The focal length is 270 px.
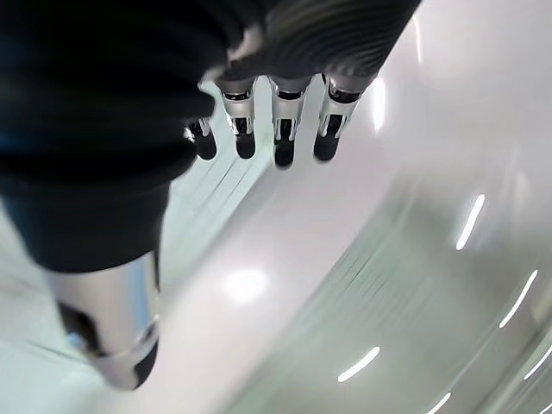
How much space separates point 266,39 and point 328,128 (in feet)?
0.315

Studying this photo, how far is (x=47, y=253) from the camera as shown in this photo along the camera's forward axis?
0.198ft

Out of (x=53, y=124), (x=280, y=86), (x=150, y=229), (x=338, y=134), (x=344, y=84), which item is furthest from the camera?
(x=338, y=134)

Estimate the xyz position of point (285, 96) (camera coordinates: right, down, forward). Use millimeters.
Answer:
(13, -69, 153)

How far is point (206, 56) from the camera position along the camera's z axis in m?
0.065

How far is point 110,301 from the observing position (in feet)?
0.222

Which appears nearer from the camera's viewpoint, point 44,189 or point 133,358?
point 44,189

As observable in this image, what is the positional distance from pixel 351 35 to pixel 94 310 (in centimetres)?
10.4

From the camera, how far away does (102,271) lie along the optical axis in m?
0.063

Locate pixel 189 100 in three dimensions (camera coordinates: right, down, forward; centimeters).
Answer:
(-1.7, -2.8, 6.3)

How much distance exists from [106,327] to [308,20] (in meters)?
0.099

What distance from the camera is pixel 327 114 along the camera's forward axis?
0.157 meters

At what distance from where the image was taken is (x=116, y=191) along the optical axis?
0.176 ft

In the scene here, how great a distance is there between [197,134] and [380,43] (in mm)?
104

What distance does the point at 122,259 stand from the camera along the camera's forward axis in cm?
6.4

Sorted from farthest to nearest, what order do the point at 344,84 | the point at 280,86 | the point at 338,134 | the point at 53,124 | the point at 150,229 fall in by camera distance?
the point at 338,134 → the point at 280,86 → the point at 344,84 → the point at 150,229 → the point at 53,124

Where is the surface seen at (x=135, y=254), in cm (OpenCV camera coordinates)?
(-3.1, 0.9, 6.7)

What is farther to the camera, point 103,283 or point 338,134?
point 338,134

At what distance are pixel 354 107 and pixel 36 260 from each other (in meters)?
0.155

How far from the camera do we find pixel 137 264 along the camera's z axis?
6.8 cm

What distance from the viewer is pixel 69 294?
2.60 inches

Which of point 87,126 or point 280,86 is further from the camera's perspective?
point 280,86

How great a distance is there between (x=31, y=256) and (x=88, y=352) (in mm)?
31
